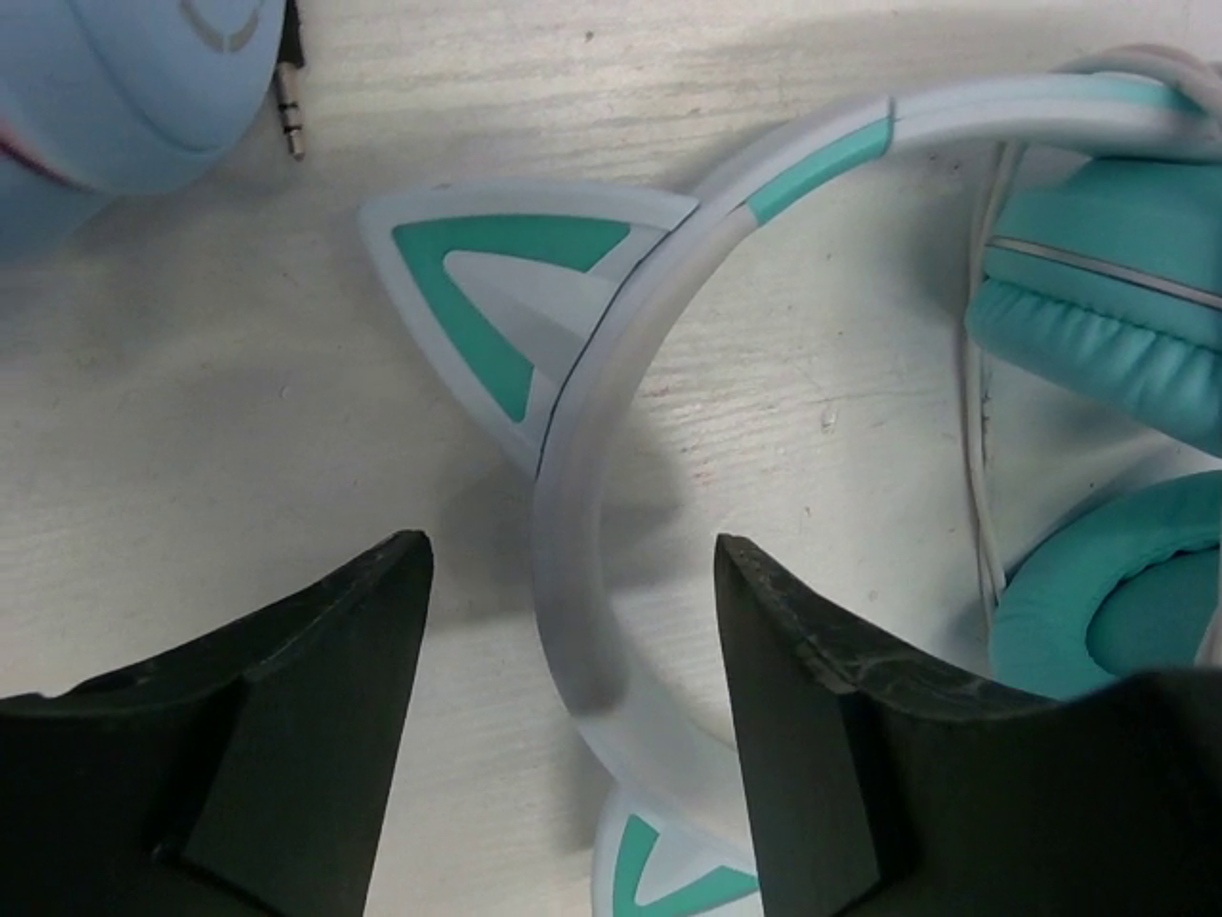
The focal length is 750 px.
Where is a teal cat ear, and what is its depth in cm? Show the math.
Pixel: (487, 268)
Edge pixels: (383, 199), (595, 327)
Span in the image = sqrt((595 - 383)^2 + (327 - 199)^2) = 248 px
Actual span ≈ 3.9 cm
Distance = focal length * actual span / span in the image = 750 * 3.9 / 248 = 11.8 cm
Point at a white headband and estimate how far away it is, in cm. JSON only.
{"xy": [573, 631], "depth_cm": 14.0}
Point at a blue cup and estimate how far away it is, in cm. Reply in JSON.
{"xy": [134, 77], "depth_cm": 7.7}
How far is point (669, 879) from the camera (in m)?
0.169
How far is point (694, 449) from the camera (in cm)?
16.3
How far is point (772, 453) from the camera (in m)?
0.166
